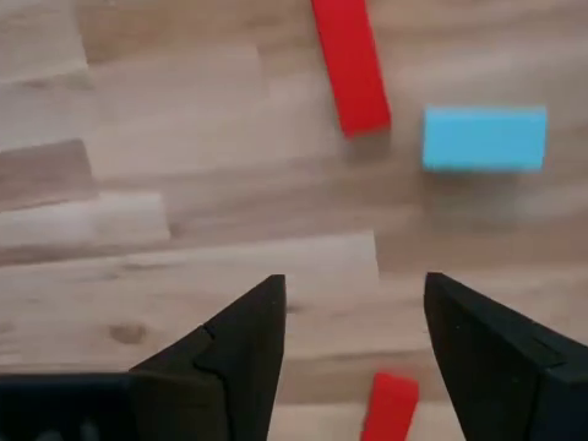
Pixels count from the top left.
To set a cup down as far from the teal block located at x=484, y=139 as possible, which side of the image should it go on, left or right? Left.
Relative to the gripper in the camera image, which side does the teal block located at x=484, y=139 occupy, right or left? Right.
